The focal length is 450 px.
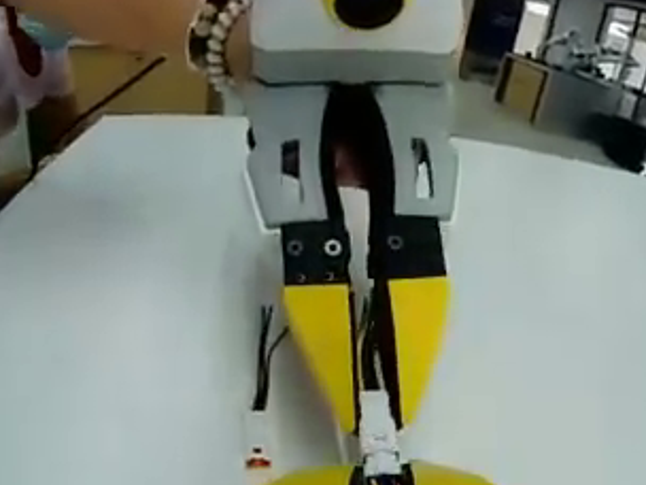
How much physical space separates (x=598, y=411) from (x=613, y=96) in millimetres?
5462

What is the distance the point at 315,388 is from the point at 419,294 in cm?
8.9

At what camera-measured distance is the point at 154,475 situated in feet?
0.50

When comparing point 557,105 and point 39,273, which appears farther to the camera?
point 557,105

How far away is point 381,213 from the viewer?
0.16m

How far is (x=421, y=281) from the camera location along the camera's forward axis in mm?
143

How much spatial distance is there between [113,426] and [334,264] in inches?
4.83

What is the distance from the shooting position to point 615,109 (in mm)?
4318

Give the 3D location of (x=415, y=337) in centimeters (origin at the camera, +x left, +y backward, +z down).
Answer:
(-2.9, -13.8, 3.0)

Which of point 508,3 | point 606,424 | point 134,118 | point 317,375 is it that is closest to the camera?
point 317,375

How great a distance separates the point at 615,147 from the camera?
13.375 ft

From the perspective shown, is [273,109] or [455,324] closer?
[273,109]

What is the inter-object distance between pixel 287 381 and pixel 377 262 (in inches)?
3.43

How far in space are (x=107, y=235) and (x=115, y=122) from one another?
29.6cm

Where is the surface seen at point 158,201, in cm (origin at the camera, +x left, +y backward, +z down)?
(13.6, -35.2, -3.5)

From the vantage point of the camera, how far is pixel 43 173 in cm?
38.2

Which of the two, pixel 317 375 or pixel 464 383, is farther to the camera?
pixel 464 383

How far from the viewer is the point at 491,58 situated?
534.6 centimetres

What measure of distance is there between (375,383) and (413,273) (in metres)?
0.04

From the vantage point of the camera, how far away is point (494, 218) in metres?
0.40

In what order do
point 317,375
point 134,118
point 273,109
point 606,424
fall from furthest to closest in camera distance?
point 134,118 > point 606,424 > point 273,109 > point 317,375

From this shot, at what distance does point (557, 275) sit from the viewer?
32.1 centimetres

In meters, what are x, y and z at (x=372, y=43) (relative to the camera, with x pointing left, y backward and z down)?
(-0.016, -0.148, -0.071)
